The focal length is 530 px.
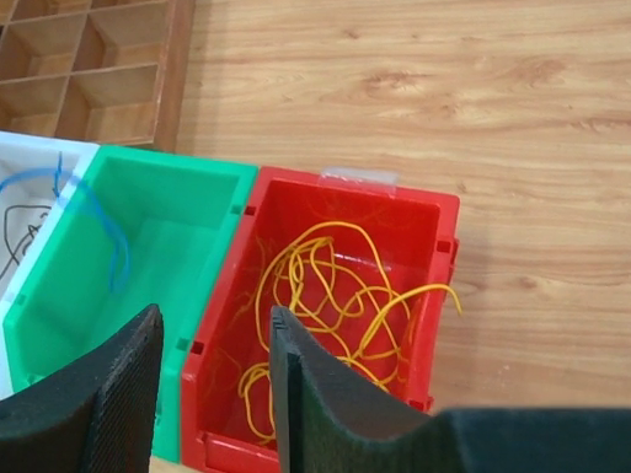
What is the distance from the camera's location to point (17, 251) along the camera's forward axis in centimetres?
41.1

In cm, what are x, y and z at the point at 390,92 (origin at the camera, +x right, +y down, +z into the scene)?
(6.1, -12.1, 46.2)

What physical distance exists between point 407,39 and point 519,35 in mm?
91

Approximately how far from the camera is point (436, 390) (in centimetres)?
33.2

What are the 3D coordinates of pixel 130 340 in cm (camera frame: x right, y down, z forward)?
(-4.0, 2.3, 11.0)

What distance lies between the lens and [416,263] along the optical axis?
358 mm

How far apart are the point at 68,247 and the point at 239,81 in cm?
24.0

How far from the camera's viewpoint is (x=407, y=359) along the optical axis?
276mm

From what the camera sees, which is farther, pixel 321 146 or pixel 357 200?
pixel 321 146

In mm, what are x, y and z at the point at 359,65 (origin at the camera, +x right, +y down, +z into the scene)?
(37, -151, 482)

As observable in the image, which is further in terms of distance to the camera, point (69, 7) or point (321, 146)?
point (69, 7)

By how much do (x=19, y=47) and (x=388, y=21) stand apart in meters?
0.36

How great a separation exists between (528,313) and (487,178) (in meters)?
0.11

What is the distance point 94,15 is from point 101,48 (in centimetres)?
3.3

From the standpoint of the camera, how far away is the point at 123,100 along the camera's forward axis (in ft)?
1.55

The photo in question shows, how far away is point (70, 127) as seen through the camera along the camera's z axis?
44.2cm

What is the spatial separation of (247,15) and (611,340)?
42.7 centimetres

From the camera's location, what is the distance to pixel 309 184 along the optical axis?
12.72 inches

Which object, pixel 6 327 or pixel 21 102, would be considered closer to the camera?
pixel 6 327

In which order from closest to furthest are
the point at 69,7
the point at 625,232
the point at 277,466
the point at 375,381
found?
the point at 277,466 → the point at 375,381 → the point at 625,232 → the point at 69,7

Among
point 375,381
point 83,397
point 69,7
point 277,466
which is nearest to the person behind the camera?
point 83,397

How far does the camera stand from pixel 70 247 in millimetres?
330

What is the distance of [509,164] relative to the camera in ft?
1.35
